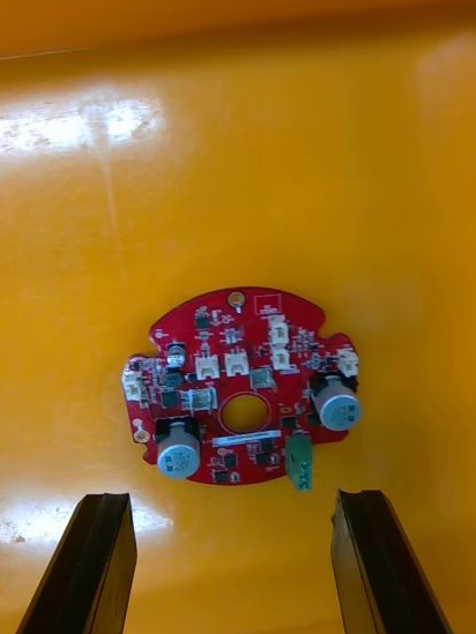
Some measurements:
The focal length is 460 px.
I want to know how far the spot at (95, 89) is from the round red circuit board at pixel (240, 403). Measure in centimeters. Just the number. 12.9
Which of the round red circuit board at pixel (240, 403) or the spot at (126, 122) is the shorter distance from the camera? spot at (126, 122)
Of the spot at (95, 89) and the spot at (413, 256), which is a longer way from the camera? spot at (413, 256)
